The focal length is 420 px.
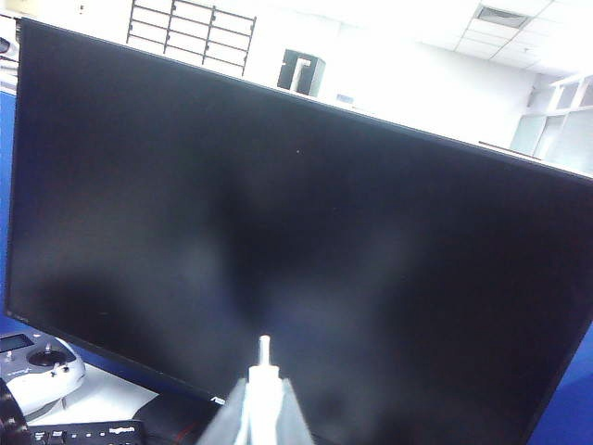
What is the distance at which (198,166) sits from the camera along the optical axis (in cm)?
42.4

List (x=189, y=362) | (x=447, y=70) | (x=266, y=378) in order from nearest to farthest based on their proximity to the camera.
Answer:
1. (x=266, y=378)
2. (x=189, y=362)
3. (x=447, y=70)

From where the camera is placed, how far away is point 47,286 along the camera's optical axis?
1.685 feet

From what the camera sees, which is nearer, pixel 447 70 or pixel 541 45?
pixel 541 45

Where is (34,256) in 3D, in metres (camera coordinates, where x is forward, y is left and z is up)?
(0.506, 0.319, -0.042)

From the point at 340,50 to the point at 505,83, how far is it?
6.059 feet

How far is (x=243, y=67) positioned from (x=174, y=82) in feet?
15.623

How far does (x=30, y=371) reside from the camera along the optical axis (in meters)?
0.567

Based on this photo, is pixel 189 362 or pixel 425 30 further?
pixel 425 30

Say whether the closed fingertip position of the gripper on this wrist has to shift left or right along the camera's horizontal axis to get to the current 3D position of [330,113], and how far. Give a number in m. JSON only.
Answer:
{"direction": "right", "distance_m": 0.035}

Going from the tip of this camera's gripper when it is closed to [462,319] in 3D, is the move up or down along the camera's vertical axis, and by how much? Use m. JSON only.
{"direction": "down", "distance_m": 0.055}

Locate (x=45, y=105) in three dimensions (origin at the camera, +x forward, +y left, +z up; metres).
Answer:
(0.449, 0.271, 0.123)

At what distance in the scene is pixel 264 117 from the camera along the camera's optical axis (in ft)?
1.294

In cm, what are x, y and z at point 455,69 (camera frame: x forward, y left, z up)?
(467.0, -169.3, 167.7)

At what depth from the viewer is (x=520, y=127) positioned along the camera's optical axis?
4784 millimetres

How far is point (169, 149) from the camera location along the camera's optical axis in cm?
42.7

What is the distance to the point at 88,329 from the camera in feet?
1.693

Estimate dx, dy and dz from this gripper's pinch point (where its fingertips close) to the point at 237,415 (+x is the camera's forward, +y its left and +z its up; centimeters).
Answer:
(-1.1, 0.4, -0.2)

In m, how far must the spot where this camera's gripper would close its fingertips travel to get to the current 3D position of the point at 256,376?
0.005

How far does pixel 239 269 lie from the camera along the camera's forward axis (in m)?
0.443

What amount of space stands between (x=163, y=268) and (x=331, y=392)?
8.94 inches

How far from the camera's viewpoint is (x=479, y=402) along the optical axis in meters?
0.416

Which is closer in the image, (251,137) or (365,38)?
(251,137)

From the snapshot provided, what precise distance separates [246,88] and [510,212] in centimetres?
26.0

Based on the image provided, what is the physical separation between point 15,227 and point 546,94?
5.208m

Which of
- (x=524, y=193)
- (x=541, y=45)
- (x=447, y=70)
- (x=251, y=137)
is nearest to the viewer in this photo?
(x=524, y=193)

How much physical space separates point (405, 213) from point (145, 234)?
0.275 meters
